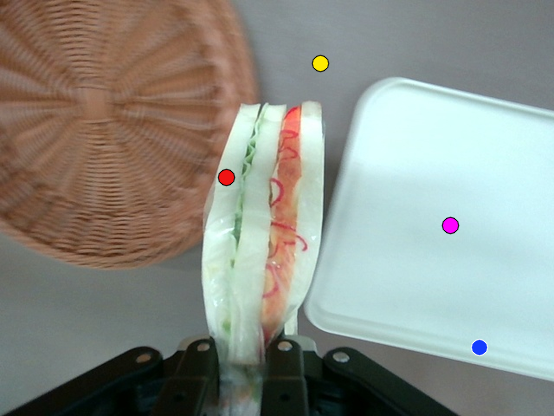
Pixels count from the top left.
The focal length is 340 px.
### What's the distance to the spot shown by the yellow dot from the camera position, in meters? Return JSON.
{"answer_m": 0.29}

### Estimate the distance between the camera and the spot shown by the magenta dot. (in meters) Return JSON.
{"answer_m": 0.33}

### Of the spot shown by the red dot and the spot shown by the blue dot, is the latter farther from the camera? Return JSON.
{"answer": true}

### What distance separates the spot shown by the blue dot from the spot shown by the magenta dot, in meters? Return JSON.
{"answer_m": 0.15}

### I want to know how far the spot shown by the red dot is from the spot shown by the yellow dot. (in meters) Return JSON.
{"answer_m": 0.20}

